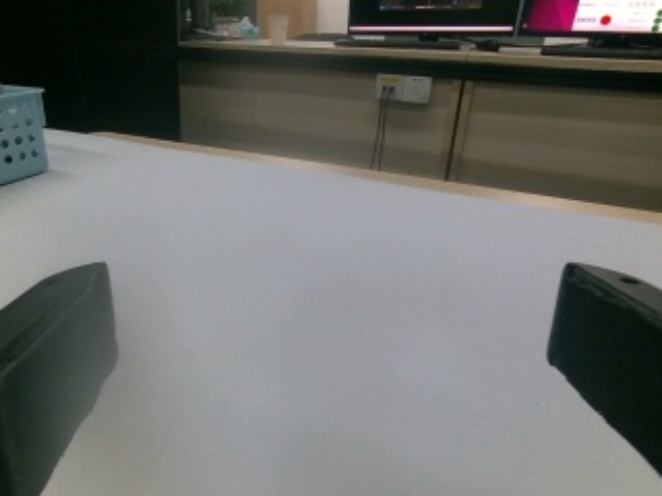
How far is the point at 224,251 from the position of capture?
0.31 meters

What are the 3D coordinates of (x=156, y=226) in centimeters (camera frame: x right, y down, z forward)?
(-13.9, -1.7, 34.6)

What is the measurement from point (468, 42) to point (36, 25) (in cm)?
133.3

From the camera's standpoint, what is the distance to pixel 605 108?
4.243ft

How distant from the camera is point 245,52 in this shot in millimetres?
1496

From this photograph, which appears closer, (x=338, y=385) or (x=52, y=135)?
(x=338, y=385)

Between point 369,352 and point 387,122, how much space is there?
1.36m

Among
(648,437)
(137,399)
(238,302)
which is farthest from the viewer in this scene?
(238,302)

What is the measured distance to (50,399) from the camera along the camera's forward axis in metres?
0.06

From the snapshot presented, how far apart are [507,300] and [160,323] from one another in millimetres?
201

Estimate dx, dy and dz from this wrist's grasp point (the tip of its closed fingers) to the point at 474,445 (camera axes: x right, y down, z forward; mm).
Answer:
(57, 71, 68)

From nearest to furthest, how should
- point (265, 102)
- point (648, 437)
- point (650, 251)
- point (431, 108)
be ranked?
point (648, 437) < point (650, 251) < point (431, 108) < point (265, 102)

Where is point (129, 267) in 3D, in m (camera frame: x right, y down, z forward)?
(-0.133, 0.013, 0.286)

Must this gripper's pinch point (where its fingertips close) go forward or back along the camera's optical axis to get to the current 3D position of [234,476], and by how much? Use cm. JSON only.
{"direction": "forward", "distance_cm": 4.7}

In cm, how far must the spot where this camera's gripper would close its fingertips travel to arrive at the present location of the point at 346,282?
17.4

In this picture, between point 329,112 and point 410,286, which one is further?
point 329,112

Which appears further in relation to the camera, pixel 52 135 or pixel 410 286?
pixel 52 135

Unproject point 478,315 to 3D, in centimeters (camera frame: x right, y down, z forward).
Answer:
(8.3, 3.8, 26.2)

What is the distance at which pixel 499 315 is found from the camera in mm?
264

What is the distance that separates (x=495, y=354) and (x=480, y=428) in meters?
0.05

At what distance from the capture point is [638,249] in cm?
35.4

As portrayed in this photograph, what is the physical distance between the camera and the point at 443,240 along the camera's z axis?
35.1cm

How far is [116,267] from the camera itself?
0.936 ft

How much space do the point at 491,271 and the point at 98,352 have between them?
27.7 cm

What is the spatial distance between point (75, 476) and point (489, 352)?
19.0cm

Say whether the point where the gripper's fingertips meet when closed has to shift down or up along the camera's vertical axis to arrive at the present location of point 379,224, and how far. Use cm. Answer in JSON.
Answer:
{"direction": "up", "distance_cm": 2.6}

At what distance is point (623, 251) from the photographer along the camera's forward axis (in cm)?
35.0
